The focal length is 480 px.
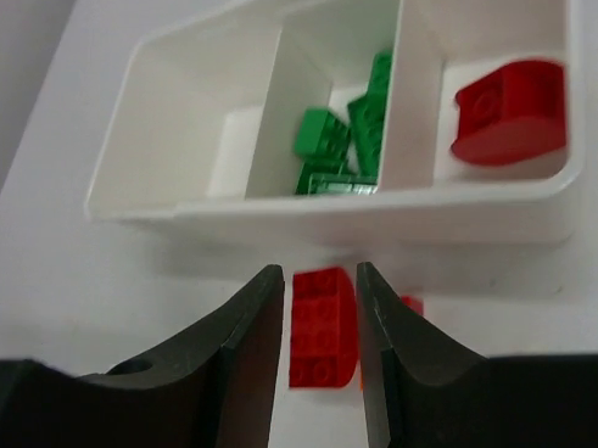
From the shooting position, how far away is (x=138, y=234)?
44.7 centimetres

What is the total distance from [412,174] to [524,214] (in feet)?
0.25

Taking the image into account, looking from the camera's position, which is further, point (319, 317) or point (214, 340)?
point (319, 317)

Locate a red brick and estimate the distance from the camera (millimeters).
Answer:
(324, 328), 253 millimeters

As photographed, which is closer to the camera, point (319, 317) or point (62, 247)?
point (319, 317)

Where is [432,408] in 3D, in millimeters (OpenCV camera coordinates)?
(13, 18, 46)

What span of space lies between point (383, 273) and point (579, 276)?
0.346 ft

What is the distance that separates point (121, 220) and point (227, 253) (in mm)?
83

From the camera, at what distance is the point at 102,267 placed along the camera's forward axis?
0.46m

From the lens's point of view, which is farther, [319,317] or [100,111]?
[100,111]

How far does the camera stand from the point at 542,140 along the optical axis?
0.725ft

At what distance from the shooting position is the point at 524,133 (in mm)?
217

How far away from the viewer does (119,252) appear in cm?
45.6

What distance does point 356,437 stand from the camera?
0.26 m

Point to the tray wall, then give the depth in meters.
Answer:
(346, 213), 0.210 meters

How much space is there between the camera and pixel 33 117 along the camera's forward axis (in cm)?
69.0

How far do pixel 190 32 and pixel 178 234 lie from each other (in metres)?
0.14

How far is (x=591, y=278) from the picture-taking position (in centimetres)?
21.7

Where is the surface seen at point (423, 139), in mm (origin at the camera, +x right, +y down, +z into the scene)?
(70, -48, 265)
